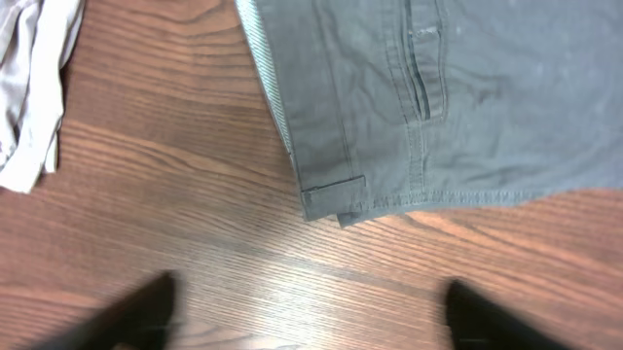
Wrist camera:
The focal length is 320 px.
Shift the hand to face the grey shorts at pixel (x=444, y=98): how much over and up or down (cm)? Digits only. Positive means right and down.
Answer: [+10.8, -1.6]
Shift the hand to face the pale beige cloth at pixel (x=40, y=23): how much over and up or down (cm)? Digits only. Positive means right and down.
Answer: [-19.4, -7.2]
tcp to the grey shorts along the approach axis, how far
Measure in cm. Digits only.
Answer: 18.7
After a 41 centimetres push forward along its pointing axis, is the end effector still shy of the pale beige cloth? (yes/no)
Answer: No.
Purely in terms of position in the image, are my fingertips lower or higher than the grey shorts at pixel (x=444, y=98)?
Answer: Lower.
